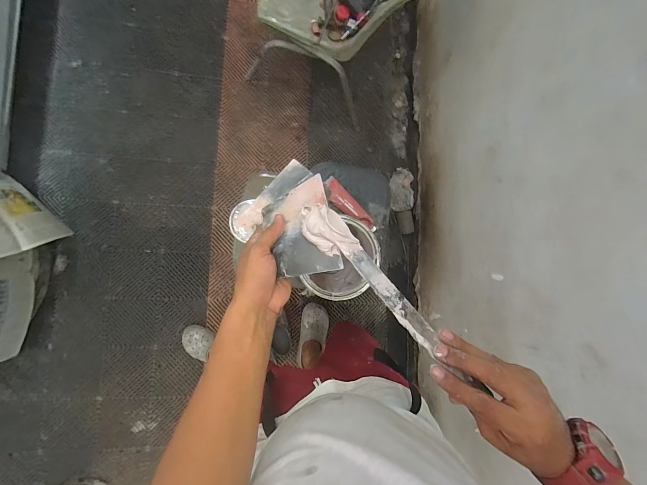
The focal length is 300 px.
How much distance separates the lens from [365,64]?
4.615 feet

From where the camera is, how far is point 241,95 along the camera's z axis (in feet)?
4.63

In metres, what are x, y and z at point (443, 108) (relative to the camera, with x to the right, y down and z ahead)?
(0.502, -0.558, 1.269)

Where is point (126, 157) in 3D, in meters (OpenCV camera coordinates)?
(-0.869, -0.376, 1.342)

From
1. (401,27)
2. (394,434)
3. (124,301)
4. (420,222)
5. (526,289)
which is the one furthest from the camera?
(401,27)

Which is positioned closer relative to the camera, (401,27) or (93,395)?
(93,395)

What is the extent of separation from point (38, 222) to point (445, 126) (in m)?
1.58

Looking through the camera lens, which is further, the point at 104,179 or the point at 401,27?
the point at 401,27

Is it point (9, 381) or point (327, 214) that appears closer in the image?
point (327, 214)

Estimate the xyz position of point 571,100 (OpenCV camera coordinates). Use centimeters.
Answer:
(55.1, -31.6, 67.4)

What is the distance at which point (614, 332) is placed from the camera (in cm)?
58.0

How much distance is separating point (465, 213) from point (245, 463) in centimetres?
103.8

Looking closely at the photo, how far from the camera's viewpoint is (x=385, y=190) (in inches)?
32.14

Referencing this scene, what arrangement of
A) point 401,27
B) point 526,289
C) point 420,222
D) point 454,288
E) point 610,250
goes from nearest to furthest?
point 610,250
point 526,289
point 454,288
point 420,222
point 401,27

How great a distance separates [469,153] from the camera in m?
1.08

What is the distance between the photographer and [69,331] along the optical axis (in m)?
1.26

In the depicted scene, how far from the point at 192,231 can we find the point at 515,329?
1260 mm

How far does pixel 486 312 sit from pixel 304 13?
1220mm

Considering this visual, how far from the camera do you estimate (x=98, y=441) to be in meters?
1.23

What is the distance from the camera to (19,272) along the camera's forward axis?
41.28 inches

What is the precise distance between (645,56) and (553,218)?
0.34 metres

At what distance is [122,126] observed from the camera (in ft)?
4.41

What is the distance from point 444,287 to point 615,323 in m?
0.67
